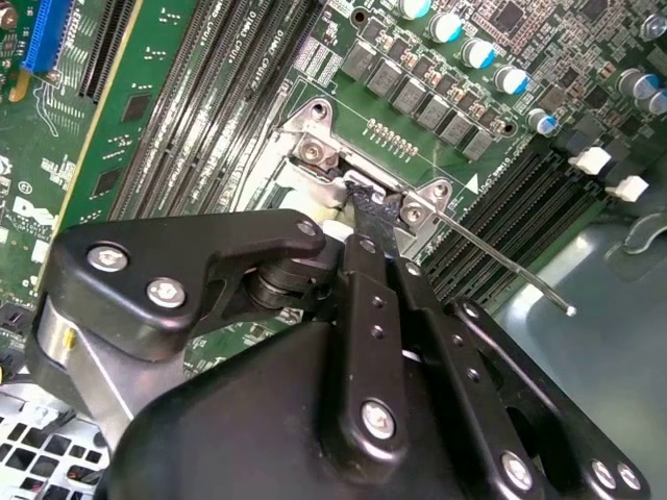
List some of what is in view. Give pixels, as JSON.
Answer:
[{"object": "thin wire locking lever", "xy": [495, 253]}]

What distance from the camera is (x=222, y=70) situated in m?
0.137

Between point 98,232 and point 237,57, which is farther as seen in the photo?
point 237,57

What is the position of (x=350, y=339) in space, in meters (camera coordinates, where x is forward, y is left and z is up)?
(0.077, -0.003, -0.017)

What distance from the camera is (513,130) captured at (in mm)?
150

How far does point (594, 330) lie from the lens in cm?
15.2

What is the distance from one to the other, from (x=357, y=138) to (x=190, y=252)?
0.292 ft

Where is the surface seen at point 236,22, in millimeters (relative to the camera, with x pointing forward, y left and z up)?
(130, 30, 71)

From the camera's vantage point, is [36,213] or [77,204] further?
[36,213]

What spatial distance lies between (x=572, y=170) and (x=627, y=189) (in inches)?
0.80

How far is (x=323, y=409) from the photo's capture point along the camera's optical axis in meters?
0.067

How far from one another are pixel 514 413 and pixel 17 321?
209 mm

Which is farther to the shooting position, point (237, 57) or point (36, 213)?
point (36, 213)

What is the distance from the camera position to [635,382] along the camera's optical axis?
0.131 m

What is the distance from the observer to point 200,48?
134 millimetres

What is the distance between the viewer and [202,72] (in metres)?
0.137

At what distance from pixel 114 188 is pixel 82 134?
2.3 cm

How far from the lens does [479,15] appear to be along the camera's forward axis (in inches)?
5.14
